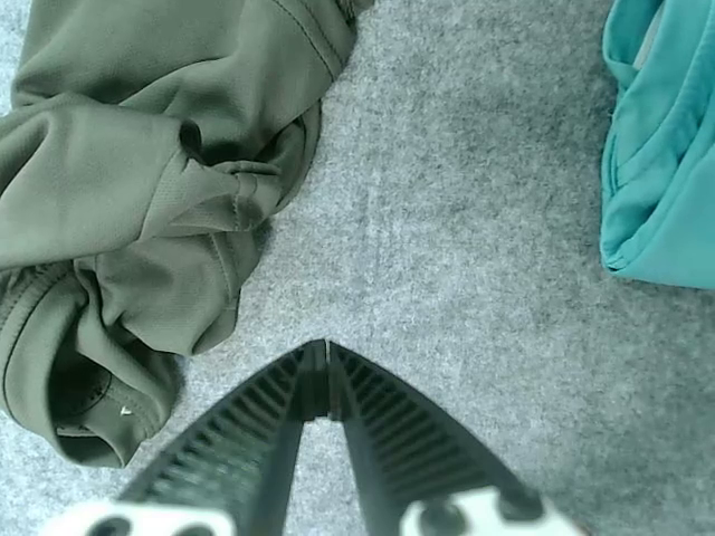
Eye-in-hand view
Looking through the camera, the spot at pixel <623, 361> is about 20.5 centimeters away.
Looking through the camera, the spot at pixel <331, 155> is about 19.8 centimeters away.
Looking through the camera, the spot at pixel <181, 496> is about 8.1 centimeters away.
